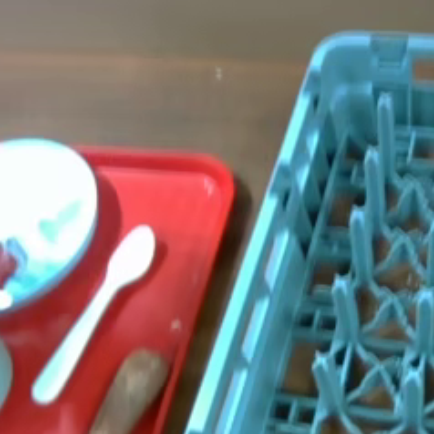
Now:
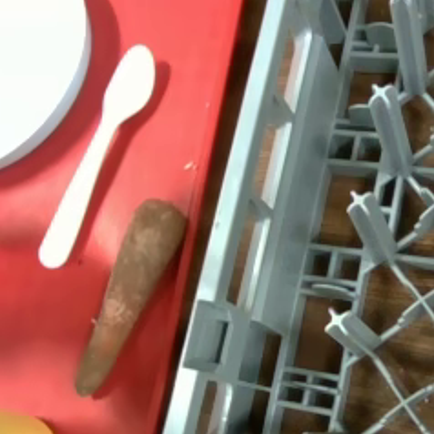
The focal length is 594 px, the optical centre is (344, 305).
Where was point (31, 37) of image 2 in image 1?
[51, 213]
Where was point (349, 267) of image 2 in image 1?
[305, 415]
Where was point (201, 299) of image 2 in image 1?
[192, 429]
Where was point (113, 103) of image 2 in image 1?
[115, 269]
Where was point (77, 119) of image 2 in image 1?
[78, 281]
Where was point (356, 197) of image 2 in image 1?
[319, 356]
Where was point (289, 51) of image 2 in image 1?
[270, 244]
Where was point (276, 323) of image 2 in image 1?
out of view
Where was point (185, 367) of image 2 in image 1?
out of view
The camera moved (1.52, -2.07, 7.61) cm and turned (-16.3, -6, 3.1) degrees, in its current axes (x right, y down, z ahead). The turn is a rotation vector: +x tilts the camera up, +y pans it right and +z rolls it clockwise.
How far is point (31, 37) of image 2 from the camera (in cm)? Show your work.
In image 1: (51, 213)
Lens distortion: small
Without the rotation = (51, 213) rotated by (16.3, 6, -3.1) degrees = (95, 52)
Parallax in x = 95 - 31 = 64 px
Pixels from centre = 95 - 344 = -249 px
Depth = (focal length × move right - pixels from centre × move ahead) / parallax = (594 × 1.52 - (-249) × 7.61) / 64 = (902.88 - (-1894.89)) / 64 = 2797.77 / 64 = 43.7 cm
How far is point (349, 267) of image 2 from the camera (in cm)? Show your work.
In image 1: (305, 415)
Lens distortion: small
Without the rotation = (305, 415) rotated by (16.3, 6, -3.1) degrees = (369, 245)
Parallax in y = 245 - 267 = -22 px
Pixels from centre = 245 - 305 = -60 px
Depth = (focal length × move down - pixels from centre × move ahead) / parallax = (594 × (-2.07) - (-60) × 7.61) / (-22) = (-1229.58 - (-456.6)) / (-22) = -772.98 / (-22) = 35.1 cm
